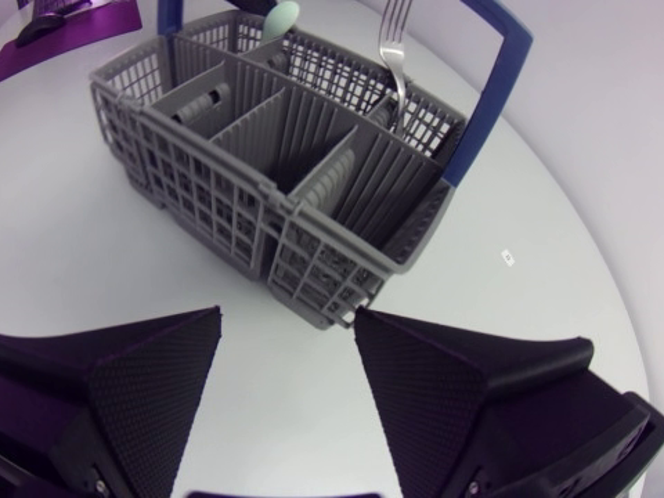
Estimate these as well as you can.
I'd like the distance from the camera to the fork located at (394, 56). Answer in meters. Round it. Roughly 0.21 m.
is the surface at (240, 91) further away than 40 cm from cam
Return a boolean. false
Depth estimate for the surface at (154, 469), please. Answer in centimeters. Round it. The camera is 6 cm from the surface at (154, 469).
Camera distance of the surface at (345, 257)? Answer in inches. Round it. It's 6 in away.
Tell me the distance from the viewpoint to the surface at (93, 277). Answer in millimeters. Approximately 189 mm.
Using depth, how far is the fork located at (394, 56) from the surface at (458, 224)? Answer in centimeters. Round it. About 18 cm.
